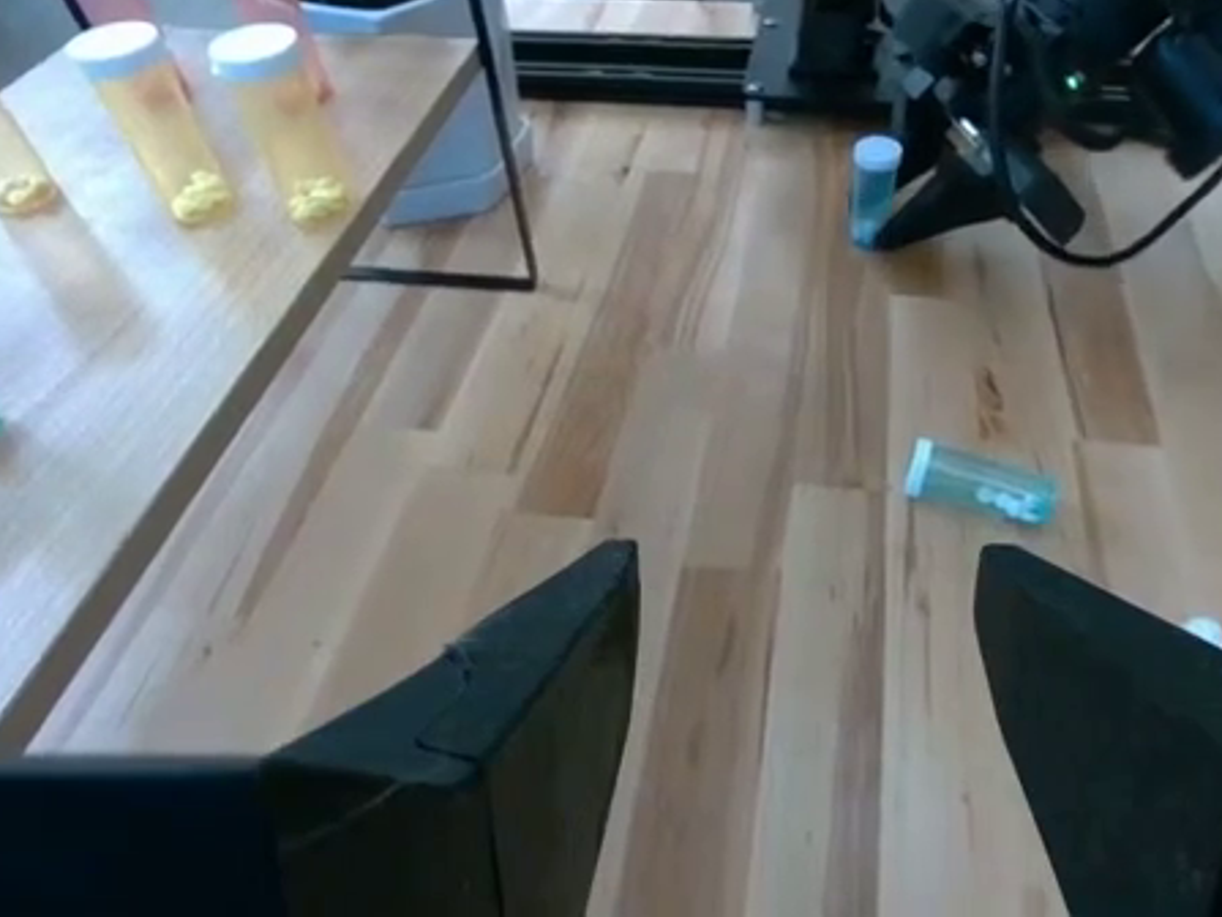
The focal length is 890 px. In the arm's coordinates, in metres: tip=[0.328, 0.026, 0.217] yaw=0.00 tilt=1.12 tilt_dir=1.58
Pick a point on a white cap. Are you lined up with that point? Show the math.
White cap: pixel (252, 53)
Spot straight below the gripper: below the image
Gap right in the image ≈ -0.162 m
Gap up in the image ≈ 0.210 m
Image right, in the arm's axes = (cos(yaw), sin(yaw)) = (cos(0.00), sin(0.00)) = (1.000, 0.000)
Image up, in the arm's axes = (-sin(yaw), cos(yaw)) = (0.000, 1.000)
Move = gap right × image right + gap up × image up = -0.162 × (1.000, 0.000) + 0.210 × (0.000, 1.000) = (-0.162, 0.210) m
New position = tip + move = (0.328, 0.026) + (-0.162, 0.210) = (0.166, 0.236) m
Distance to move = √((-0.162)² + 0.210²) = 0.265 m
Lined up (within 0.02 m)? 0.265 ≥ 0.02, so no
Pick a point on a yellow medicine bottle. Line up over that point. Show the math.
Yellow medicine bottle: pixel (118, 53)
Spot straight below the gripper: below the image
Gap right in the image ≈ -0.206 m
Gap up in the image ≈ 0.213 m
Image right, in the arm's axes = (cos(yaw), sin(yaw)) = (cos(0.00), sin(0.00)) = (1.000, 0.000)
Image up, in the arm's axes = (-sin(yaw), cos(yaw)) = (0.000, 1.000)
Move = gap right × image right + gap up × image up = -0.206 × (1.000, 0.000) + 0.213 × (0.000, 1.000) = (-0.206, 0.213) m
New position = tip + move = (0.328, 0.026) + (-0.206, 0.213) = (0.122, 0.239) m
Distance to move = √((-0.206)² + 0.213²) = 0.296 m
Lined up already (within 0.02 m)? 0.296 ≥ 0.02, so no
